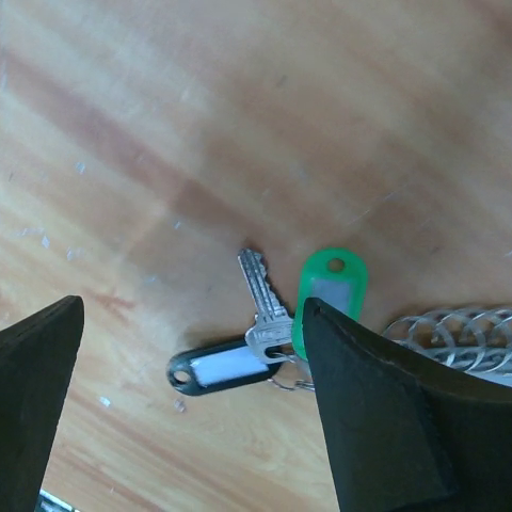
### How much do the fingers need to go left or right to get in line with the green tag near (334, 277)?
right: 1.9 in

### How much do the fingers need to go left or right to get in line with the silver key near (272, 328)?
right: 1.2 in

